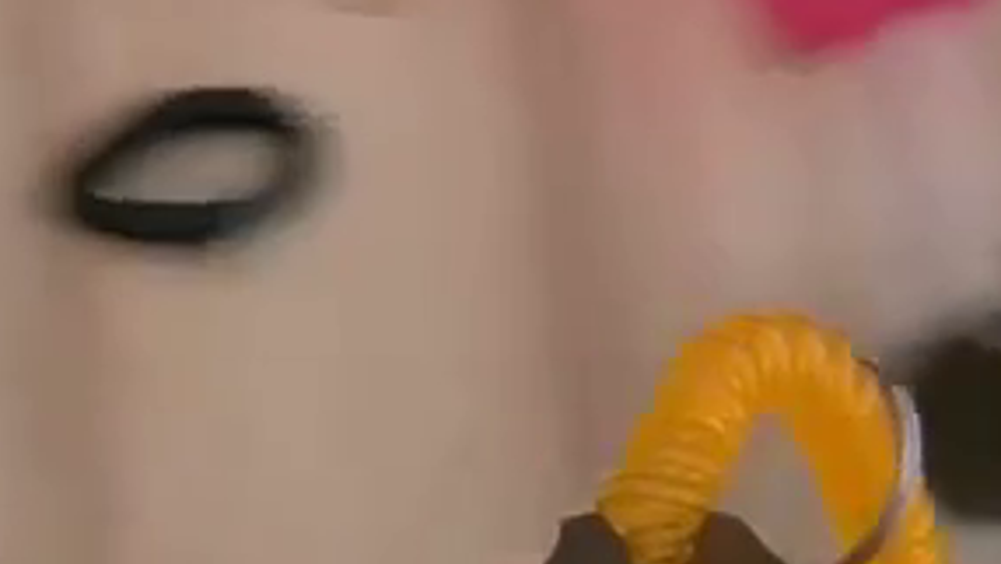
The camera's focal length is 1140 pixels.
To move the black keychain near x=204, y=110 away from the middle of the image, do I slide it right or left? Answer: Left.
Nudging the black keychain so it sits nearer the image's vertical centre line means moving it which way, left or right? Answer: Right.
